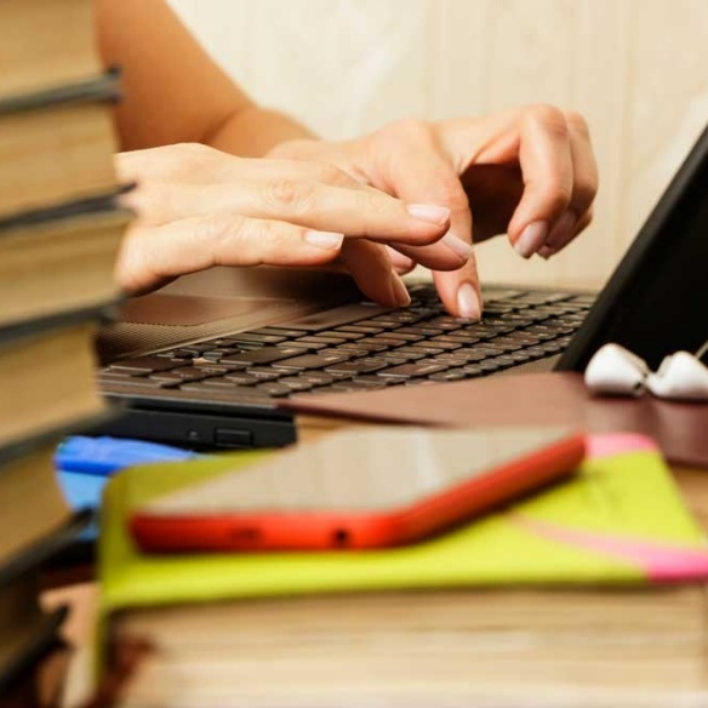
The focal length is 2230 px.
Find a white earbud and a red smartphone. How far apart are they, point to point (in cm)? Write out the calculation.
White earbud: at (616, 371), depth ≈ 58.8 cm
Red smartphone: at (360, 489), depth ≈ 47.0 cm
Offset in the image plane ≈ 7.2 cm
Depth offset = 58.8 - 47.0 = 11.8 cm
Distance = √(offset in the image plane² + depth offset²) = √(7.2² + 11.8²) = 13.8 cm
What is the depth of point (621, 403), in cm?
58.7
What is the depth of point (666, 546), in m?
0.461
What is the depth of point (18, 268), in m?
0.463
